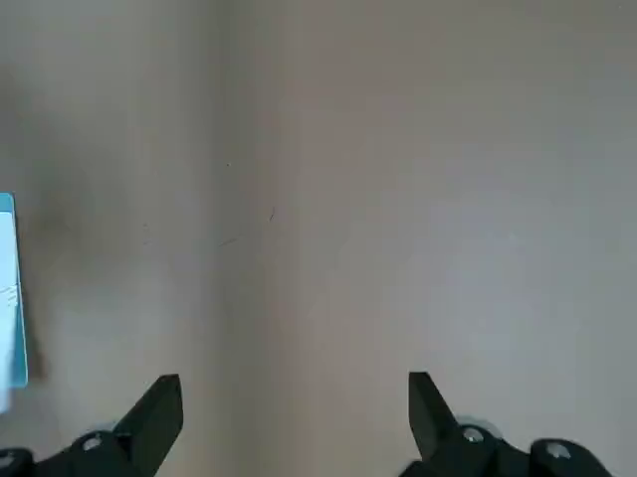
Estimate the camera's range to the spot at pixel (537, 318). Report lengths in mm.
~602 mm.
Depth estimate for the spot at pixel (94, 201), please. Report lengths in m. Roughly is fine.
~0.57 m.
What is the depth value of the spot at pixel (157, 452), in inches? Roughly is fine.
~5 in.
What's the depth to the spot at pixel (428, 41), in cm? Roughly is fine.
~55 cm.
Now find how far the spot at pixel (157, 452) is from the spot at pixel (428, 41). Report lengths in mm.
~594 mm.
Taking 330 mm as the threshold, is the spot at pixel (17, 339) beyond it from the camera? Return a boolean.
True
